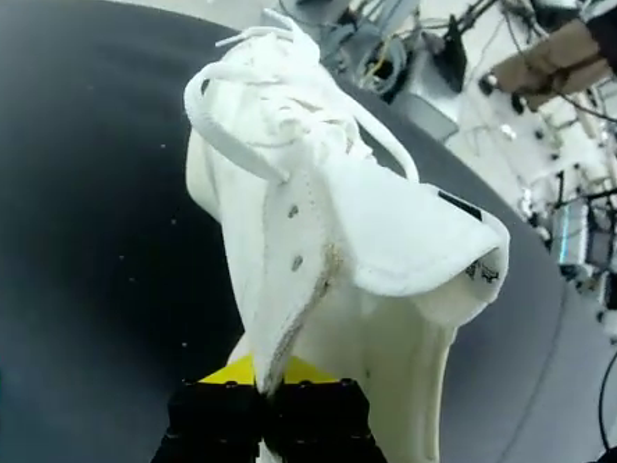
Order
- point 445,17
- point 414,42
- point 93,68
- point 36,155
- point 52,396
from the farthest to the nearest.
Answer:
point 445,17, point 414,42, point 93,68, point 36,155, point 52,396

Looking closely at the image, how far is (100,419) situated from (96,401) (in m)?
0.02

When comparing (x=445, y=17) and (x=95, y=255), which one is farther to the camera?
(x=445, y=17)

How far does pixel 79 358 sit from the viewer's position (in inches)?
6.32

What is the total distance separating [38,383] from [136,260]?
0.508 ft

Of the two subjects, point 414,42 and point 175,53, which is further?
point 414,42

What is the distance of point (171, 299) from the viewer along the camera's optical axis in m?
0.19

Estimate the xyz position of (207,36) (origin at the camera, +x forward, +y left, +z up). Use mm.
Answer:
(223, 89, 188)

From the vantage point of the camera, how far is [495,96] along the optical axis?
146.9 centimetres

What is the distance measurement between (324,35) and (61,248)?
0.96 meters

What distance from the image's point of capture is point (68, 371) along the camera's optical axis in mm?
155

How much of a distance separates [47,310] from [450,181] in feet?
1.25

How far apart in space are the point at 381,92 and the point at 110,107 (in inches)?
38.75

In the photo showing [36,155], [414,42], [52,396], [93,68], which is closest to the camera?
[52,396]

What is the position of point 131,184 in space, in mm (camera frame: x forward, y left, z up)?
(190, 132, 37)

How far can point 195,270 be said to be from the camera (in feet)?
0.64

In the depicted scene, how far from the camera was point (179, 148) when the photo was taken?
0.669ft

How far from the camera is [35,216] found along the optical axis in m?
0.16

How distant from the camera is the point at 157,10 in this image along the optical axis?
215mm

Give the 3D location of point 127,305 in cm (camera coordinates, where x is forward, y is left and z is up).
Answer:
(17.8, 13.0, -5.3)

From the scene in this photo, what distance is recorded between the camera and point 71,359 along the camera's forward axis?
15.8 cm

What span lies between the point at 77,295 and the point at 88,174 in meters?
0.10

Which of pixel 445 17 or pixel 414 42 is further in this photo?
pixel 445 17
